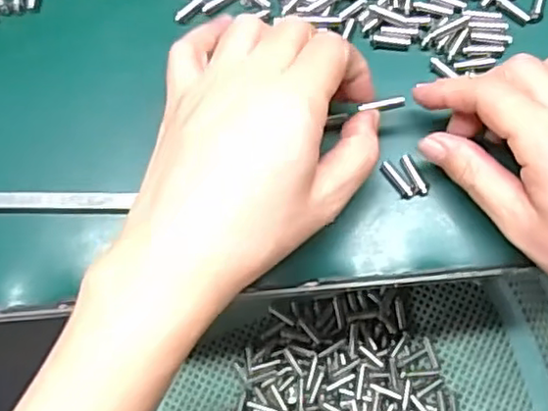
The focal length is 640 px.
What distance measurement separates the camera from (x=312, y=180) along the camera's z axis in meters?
0.250

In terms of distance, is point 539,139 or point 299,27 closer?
point 539,139

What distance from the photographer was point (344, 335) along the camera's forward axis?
1.398ft

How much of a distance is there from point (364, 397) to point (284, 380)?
54 millimetres

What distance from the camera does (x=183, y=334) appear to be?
24.4cm

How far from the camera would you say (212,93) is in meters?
0.260

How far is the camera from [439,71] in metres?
0.315

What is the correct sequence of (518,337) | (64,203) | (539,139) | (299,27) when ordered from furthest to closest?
(518,337)
(64,203)
(299,27)
(539,139)

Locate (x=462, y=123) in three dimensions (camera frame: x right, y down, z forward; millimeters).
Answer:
(88, -38, 290)

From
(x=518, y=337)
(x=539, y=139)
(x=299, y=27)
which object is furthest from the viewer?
(x=518, y=337)

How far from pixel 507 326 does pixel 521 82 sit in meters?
0.204

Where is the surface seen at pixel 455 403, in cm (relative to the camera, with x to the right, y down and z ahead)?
(11.8, 12.7, 41.3)

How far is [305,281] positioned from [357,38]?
0.127m

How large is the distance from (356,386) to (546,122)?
0.232m

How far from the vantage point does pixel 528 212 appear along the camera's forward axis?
0.830 ft

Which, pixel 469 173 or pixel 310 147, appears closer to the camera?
pixel 310 147

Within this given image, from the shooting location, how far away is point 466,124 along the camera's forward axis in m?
0.289

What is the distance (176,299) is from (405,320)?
221 millimetres

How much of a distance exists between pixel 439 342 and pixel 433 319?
0.050 feet

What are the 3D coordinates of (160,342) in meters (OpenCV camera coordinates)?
(-0.039, 0.048, 0.243)

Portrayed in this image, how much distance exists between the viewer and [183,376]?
0.447 meters

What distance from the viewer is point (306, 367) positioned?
42.3 centimetres

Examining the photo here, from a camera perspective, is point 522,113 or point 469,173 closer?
point 522,113
